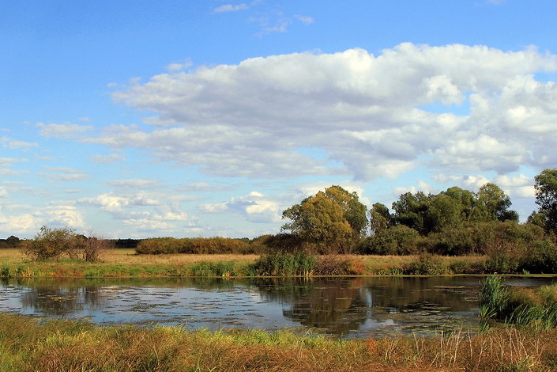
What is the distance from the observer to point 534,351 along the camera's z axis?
349 inches

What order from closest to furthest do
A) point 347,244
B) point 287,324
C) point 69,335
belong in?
point 69,335 → point 287,324 → point 347,244

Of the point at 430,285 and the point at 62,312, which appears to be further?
the point at 430,285

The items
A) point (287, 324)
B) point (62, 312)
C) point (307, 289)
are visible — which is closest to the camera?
point (287, 324)

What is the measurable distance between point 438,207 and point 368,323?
50.8 meters

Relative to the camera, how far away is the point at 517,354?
8356 mm

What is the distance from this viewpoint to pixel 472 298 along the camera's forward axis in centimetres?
2589

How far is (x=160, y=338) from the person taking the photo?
10.4m

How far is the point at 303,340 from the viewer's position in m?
12.5

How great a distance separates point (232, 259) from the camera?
4950 centimetres

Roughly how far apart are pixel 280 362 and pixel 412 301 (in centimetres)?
1853

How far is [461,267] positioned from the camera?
138ft

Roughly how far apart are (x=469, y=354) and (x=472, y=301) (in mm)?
17171

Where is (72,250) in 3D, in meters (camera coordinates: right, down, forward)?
(-15.38, 4.86, 45.11)

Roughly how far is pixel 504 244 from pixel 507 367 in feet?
139

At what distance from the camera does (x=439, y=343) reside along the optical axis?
9.77 metres

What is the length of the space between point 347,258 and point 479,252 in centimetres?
1627

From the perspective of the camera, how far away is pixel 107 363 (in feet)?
28.2

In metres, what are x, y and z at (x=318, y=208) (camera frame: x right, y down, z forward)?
(3.88, 2.20, 55.33)

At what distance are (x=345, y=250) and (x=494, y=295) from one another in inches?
1417

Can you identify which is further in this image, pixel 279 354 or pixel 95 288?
pixel 95 288

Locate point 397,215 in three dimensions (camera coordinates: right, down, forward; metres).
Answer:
(15.39, 3.88, 73.58)

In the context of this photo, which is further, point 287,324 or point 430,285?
point 430,285
